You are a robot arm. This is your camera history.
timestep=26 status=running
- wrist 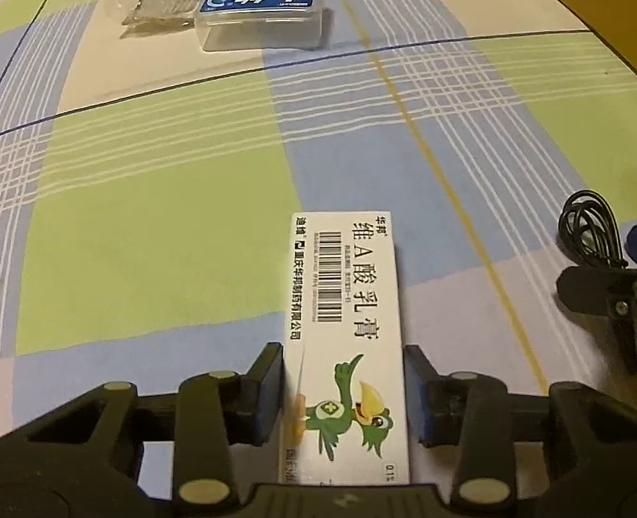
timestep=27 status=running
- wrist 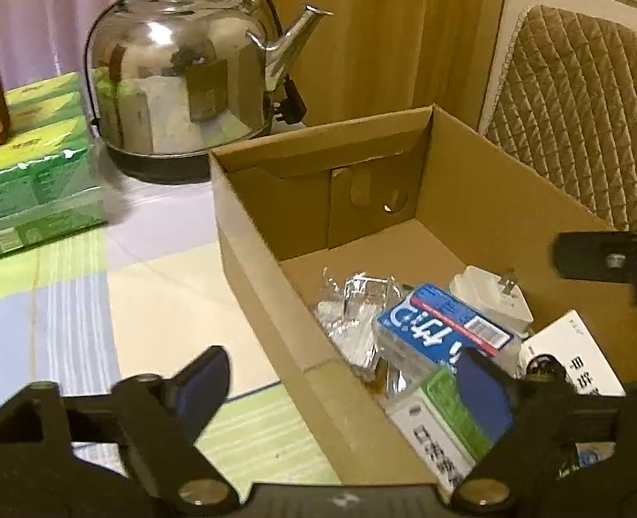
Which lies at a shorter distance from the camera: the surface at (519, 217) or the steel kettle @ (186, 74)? the surface at (519, 217)
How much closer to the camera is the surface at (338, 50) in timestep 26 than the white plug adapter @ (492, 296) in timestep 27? 2.3 in
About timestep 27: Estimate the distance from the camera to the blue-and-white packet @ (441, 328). 10.9 in
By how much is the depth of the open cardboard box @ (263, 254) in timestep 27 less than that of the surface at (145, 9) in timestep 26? 1.6 in
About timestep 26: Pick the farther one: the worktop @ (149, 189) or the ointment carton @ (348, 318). the worktop
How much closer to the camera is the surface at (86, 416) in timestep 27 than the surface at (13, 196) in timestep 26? 6.1 in
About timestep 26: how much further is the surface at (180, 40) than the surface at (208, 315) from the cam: 4.6 in
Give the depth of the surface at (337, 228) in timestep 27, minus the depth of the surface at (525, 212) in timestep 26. 9.0 in
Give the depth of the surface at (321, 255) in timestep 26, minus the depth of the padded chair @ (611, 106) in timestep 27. -17.2 in
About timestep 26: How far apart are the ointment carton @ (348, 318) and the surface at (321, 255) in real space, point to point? 1.0 in
